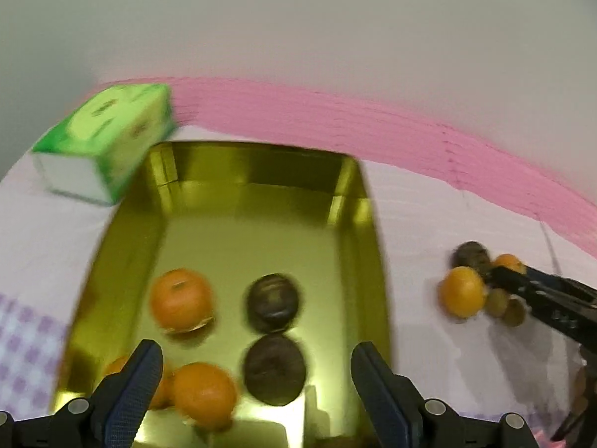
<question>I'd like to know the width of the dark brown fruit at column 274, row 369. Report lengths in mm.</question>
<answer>About 35 mm across.</answer>
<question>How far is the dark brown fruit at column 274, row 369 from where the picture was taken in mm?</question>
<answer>160 mm or so.</answer>
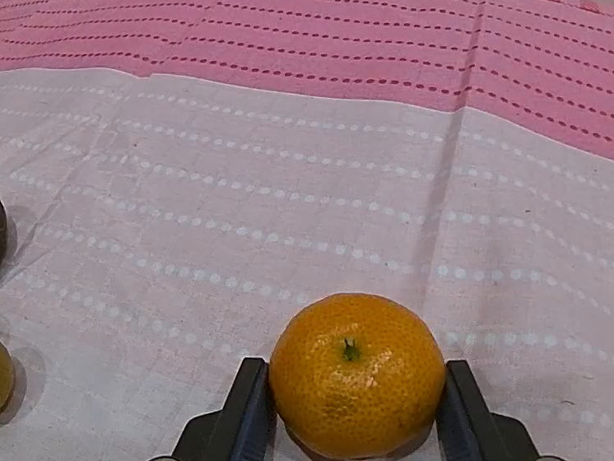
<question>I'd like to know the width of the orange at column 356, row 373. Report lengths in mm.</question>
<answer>About 37 mm across.</answer>
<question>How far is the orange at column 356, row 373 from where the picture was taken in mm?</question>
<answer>99 mm or so.</answer>
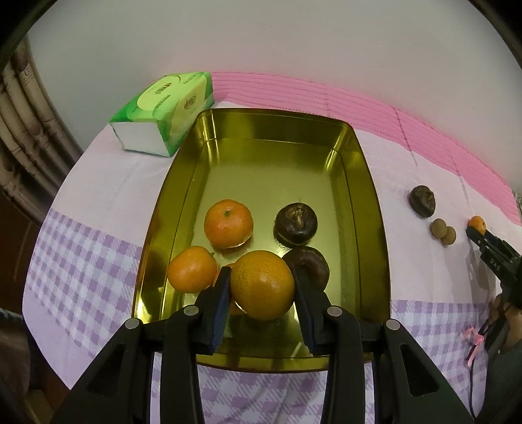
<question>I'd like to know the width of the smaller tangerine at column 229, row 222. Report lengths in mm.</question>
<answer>About 40 mm across.</answer>
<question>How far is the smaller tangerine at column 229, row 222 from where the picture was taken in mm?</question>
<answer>153 mm or so.</answer>
